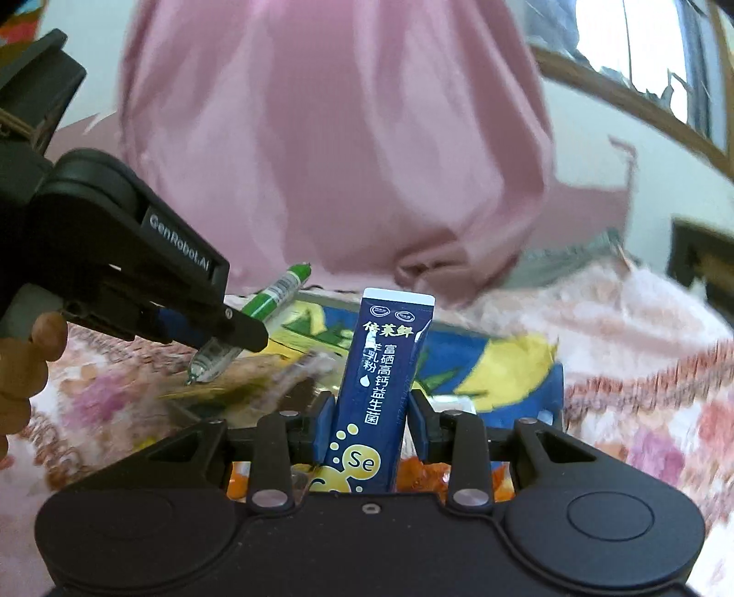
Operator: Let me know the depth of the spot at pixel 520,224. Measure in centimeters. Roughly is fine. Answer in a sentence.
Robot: Seen from the camera, the spot at pixel 520,224 lies at a depth of 47 cm.
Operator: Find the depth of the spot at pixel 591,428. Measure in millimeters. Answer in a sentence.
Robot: From where the picture was taken, the spot at pixel 591,428 is about 269 mm away.
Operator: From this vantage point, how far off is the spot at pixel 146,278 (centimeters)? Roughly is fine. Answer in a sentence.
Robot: Looking through the camera, the spot at pixel 146,278 is about 10 cm away.
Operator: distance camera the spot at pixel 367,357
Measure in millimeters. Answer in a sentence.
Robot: The spot at pixel 367,357 appears at a camera distance of 150 mm.
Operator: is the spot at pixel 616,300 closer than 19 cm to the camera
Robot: Nope.
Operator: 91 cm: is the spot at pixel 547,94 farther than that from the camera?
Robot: Nope.
